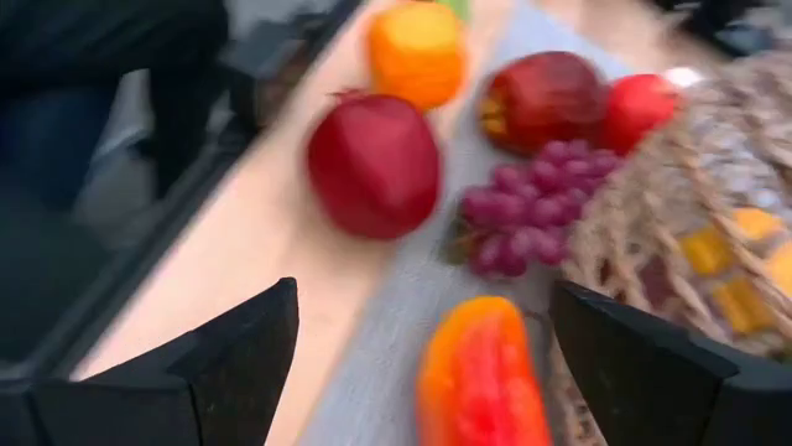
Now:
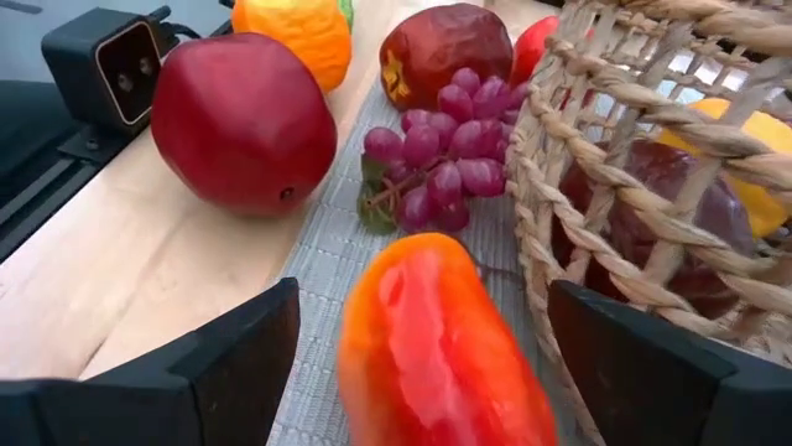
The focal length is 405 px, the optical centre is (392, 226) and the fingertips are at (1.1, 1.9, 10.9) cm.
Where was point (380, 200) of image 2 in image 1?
[461, 242]
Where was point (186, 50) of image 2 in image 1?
[344, 110]
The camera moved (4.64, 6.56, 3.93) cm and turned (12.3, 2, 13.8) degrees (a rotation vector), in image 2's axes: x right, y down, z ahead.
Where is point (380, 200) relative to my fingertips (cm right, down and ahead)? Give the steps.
In image 1: (461, 242)
Lens distortion: small
Without the rotation = (461, 242) rotated by (-12.3, -2, -13.8) degrees = (461, 314)
Disparity in y = 314 - 200 = 114 px
Pixels from centre = 314 - 226 = 88 px
Depth = (focal length * move down - pixels from centre * move ahead) / disparity = (405 * 6.56 - 88 * 3.93) / 114 = (2656.8 - 345.84) / 114 = 2310.96 / 114 = 20.3 cm
Right of the camera = (x - centre x) * depth / focal length = (380 - 392) * 20.3 / 405 = -0.6 cm
Down from the camera = (y - centre y) * depth / focal length = (200 - 226) * 20.3 / 405 = -1.3 cm
Offset = (right, down, depth) - fingertips = (-0.6, -1.3, 20.3) - (1.1, 1.9, 10.9) = (-1.7, -3.2, 9.4) cm
Between the fingers? no
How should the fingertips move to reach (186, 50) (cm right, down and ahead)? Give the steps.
In image 1: (344, 110)
Lens distortion: small
Without the rotation = (344, 110) rotated by (-12.3, -2, -13.8) degrees = (316, 215)
Disparity in y = 215 - 50 = 165 px
Pixels from centre = 215 - 226 = -11 px
Depth = (focal length * move down - pixels from centre * move ahead) / disparity = (405 * 6.56 - (-11) * 3.93) / 165 = (2656.8 - (-43.23)) / 165 = 2700.03 / 165 = 16.4 cm
Right of the camera = (x - centre x) * depth / focal length = (186 - 392) * 16.4 / 405 = -8.3 cm
Down from the camera = (y - centre y) * depth / focal length = (50 - 226) * 16.4 / 405 = -7.1 cm
Offset = (right, down, depth) - fingertips = (-8.3, -7.1, 16.4) - (1.1, 1.9, 10.9) = (-9.4, -9.0, 5.5) cm
Between the fingers? no
